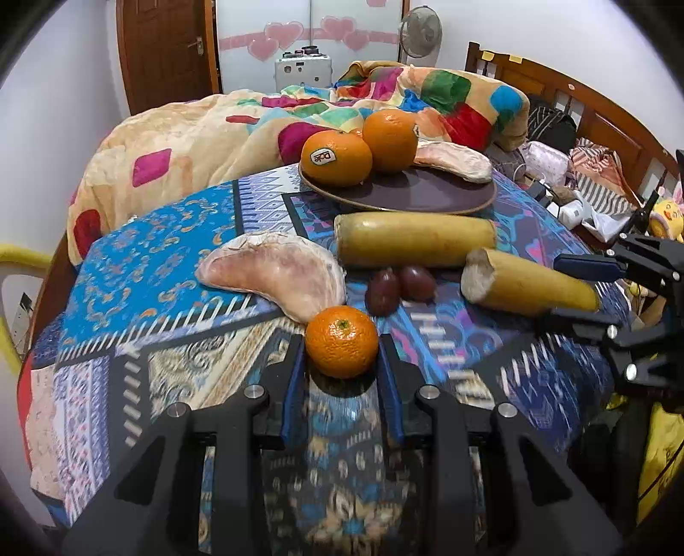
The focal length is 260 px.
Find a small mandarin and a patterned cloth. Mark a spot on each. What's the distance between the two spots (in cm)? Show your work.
Small mandarin: at (340, 341), depth ≈ 10.5 cm
Patterned cloth: at (170, 265), depth ≈ 17.7 cm
Difference across the image ≈ 14.0 cm
Depth difference = 17.7 - 10.5 = 7.2 cm
Distance = √(difference across the image² + depth difference²) = √(14.0² + 7.2²) = 15.7 cm
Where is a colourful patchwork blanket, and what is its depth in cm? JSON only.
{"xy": [265, 124], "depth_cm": 40.1}
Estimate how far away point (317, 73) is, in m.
1.282
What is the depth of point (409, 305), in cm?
15.2
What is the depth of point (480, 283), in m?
0.132
